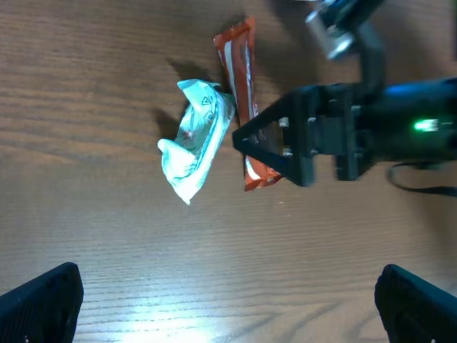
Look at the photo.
**Question:** Seen from my wrist camera, is the small orange packet @ x=234, y=42 above or below my line, and how far?
**Answer:** Up by 0.052m.

**Question:** In the left-right direction, how far is the small orange packet @ x=234, y=42 from the fingers?
**Answer:** Right by 0.008m.

**Question:** The small orange packet @ x=234, y=42: still ahead of the fingertips after they advance 0.1m in the direction they face? Reply YES or NO.
**Answer:** YES.

